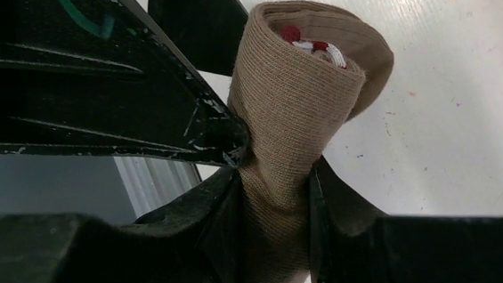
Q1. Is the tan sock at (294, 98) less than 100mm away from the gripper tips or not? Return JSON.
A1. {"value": true}

